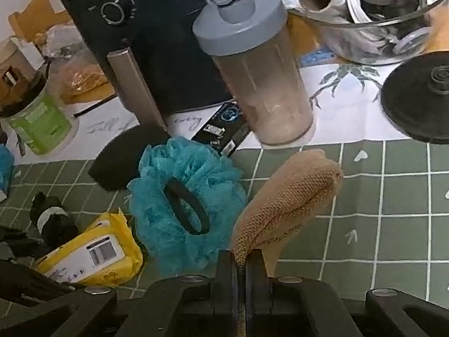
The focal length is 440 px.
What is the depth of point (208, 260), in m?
0.377
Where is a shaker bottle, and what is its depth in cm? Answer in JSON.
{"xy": [239, 28], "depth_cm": 36.4}
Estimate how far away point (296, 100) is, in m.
0.443
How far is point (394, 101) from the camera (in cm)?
45.5
